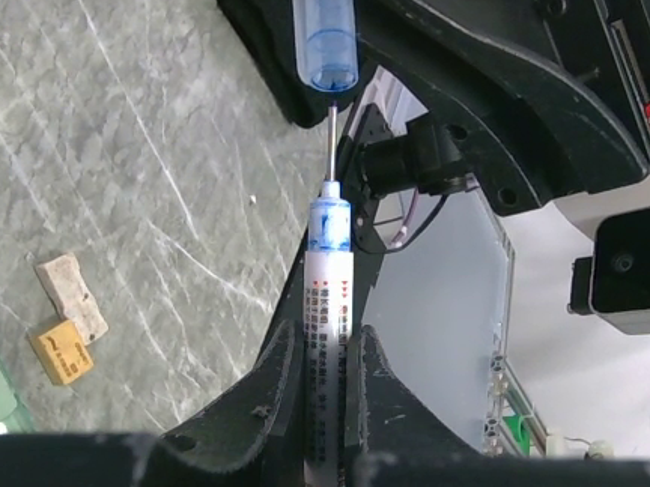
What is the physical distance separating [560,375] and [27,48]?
4.730 ft

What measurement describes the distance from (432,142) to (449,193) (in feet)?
0.188

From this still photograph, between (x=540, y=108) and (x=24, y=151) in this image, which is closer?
(x=540, y=108)

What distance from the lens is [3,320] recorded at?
1.089ft

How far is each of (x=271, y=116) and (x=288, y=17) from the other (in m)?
0.092

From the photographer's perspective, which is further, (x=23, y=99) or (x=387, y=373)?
(x=23, y=99)

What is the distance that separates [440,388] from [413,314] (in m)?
0.121

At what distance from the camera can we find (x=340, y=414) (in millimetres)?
87

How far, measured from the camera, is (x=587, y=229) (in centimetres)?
22.8

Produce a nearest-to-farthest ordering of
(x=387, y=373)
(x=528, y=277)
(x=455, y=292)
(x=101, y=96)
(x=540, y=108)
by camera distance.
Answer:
1. (x=387, y=373)
2. (x=540, y=108)
3. (x=101, y=96)
4. (x=455, y=292)
5. (x=528, y=277)

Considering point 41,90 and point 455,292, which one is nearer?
point 41,90

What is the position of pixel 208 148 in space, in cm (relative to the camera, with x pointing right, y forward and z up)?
(-9.5, 49.4, 7.8)

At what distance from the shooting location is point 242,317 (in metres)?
0.492

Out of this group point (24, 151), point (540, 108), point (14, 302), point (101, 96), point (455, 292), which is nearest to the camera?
point (540, 108)

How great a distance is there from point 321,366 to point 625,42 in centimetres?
14.7

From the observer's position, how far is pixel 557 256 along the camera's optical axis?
123.1 cm

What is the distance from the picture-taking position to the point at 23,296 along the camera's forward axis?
1.128 feet

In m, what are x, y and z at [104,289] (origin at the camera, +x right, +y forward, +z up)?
(-0.142, 0.389, -0.030)

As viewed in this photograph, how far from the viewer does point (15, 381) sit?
33.1 centimetres

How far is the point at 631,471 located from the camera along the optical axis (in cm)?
3.2

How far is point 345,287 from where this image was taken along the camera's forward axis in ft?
0.435

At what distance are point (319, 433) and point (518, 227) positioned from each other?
118.0 cm

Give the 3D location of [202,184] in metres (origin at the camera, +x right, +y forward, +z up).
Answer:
(-0.098, 0.481, 0.047)
